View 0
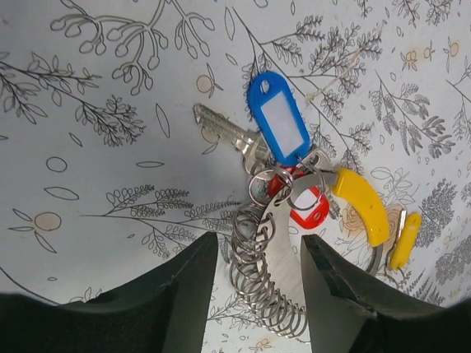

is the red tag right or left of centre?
right

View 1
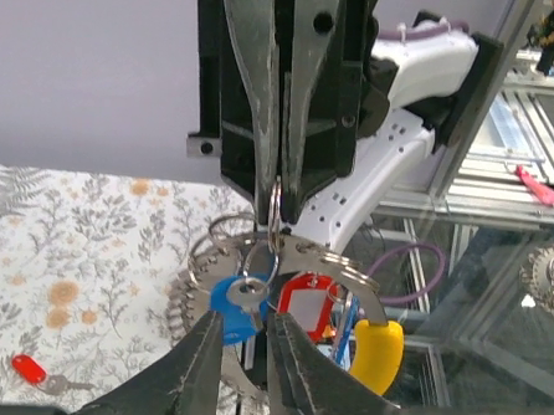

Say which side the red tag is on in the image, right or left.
left

